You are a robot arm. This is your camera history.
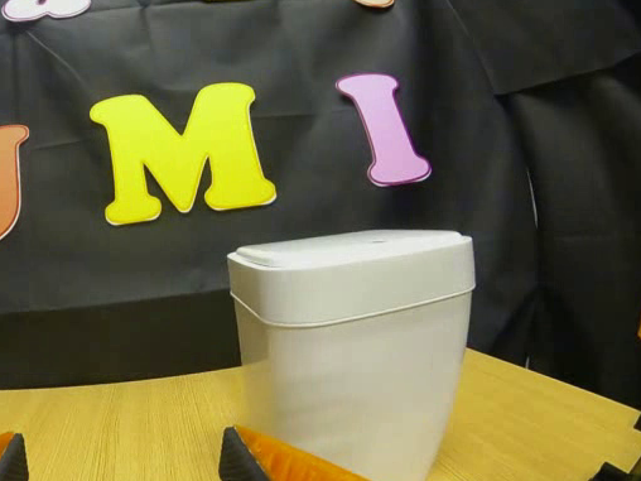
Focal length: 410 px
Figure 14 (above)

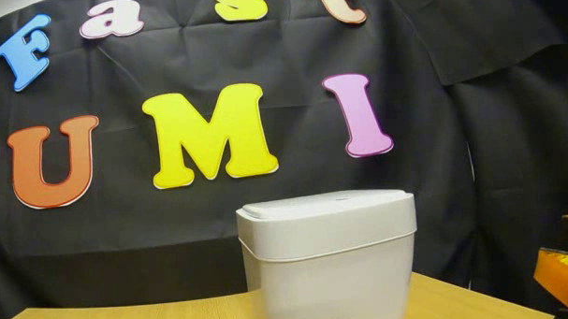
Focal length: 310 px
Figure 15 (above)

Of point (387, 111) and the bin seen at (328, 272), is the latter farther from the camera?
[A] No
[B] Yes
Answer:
[A]
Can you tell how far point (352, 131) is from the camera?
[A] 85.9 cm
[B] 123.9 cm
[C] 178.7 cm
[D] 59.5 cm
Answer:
[A]
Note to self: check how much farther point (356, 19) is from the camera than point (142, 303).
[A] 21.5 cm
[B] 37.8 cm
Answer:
[B]
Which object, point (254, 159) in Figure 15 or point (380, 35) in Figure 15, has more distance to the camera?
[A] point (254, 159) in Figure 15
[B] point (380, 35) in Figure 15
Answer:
[B]
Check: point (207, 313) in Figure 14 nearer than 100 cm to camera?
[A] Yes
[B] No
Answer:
[A]
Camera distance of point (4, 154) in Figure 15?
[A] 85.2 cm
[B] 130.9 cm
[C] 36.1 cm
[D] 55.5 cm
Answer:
[D]
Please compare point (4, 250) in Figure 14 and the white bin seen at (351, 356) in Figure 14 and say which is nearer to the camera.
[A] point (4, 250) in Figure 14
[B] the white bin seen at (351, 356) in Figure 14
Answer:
[B]
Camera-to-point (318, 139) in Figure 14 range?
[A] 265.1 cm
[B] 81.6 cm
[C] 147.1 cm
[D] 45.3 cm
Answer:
[B]
